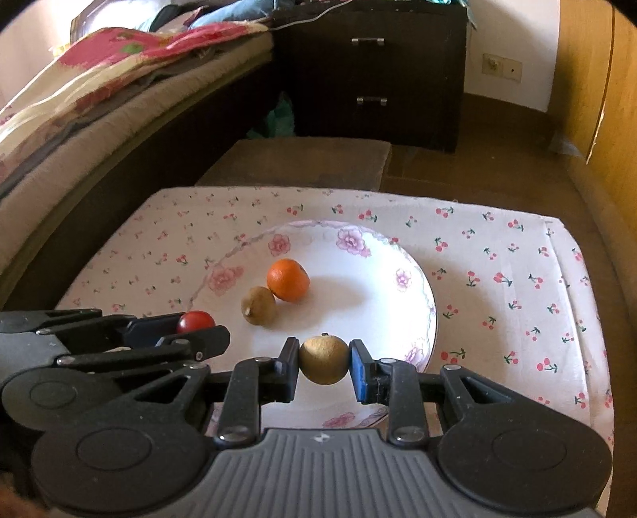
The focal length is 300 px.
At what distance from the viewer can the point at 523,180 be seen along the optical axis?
0.745 m

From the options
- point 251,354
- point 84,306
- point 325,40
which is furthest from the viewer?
point 325,40

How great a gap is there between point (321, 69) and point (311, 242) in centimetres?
76.3

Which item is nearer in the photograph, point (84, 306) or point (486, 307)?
point (486, 307)

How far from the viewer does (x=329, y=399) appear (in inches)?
7.25

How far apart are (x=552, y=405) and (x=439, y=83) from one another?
85.1 centimetres

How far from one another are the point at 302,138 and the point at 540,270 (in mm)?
404

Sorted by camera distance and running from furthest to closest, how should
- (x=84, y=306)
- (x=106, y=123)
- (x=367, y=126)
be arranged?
(x=367, y=126)
(x=106, y=123)
(x=84, y=306)

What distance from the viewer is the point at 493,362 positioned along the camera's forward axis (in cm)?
18.6

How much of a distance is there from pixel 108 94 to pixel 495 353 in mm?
609

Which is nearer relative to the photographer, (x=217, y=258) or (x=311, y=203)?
(x=217, y=258)

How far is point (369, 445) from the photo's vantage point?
0.054 metres

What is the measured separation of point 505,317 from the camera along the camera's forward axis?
0.678ft

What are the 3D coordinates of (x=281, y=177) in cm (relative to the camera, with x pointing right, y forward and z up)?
(-5.3, 38.7, 13.5)

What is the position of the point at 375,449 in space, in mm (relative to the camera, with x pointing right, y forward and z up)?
(11, 53, -35)

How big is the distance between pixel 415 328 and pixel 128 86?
1.862 feet

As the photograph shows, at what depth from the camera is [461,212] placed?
0.281 meters

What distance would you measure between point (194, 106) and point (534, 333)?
66.2cm

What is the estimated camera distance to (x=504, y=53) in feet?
2.456

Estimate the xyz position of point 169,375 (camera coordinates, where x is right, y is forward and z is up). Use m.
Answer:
(-0.046, 0.079, -0.030)

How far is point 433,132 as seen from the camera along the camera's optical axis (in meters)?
0.805

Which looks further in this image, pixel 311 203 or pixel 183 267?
pixel 311 203

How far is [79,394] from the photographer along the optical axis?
7.0 cm
